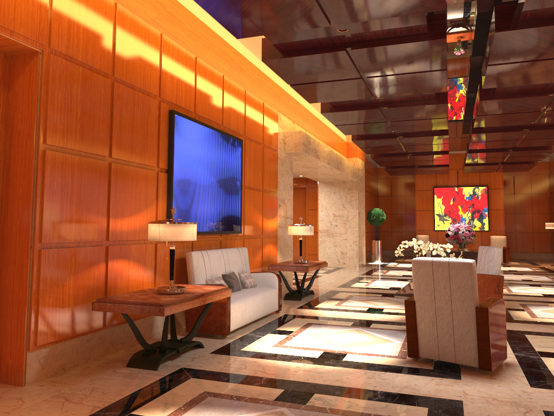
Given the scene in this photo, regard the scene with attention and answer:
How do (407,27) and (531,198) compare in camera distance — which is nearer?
(407,27)

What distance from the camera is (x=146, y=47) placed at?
521cm

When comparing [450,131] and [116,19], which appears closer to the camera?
[116,19]

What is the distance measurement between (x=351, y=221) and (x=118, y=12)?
11.6 m

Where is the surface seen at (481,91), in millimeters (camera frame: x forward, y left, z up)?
(7757, -3305, 1576)

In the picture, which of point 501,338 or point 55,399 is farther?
point 501,338

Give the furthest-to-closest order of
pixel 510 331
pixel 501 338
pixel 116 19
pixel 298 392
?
pixel 510 331 → pixel 116 19 → pixel 501 338 → pixel 298 392

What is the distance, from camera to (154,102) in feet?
17.5

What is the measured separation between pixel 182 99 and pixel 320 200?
10245 millimetres

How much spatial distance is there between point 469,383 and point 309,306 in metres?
3.81

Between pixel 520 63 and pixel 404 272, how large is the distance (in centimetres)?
849

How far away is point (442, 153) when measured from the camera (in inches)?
528

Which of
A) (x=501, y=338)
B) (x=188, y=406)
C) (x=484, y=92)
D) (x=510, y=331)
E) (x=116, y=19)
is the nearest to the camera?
(x=188, y=406)

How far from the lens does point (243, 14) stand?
183 inches

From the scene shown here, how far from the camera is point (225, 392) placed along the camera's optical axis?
3.57 m

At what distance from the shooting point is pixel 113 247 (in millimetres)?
4628

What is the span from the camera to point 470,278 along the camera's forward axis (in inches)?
159

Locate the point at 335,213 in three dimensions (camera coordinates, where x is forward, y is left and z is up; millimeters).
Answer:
(15491, -1879, -803)

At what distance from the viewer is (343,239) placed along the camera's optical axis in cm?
1534

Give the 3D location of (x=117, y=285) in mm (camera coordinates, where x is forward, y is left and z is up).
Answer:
(4668, 1552, -937)

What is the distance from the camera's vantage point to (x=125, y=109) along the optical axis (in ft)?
15.9

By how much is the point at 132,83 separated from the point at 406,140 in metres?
7.70

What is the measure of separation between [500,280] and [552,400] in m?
3.50
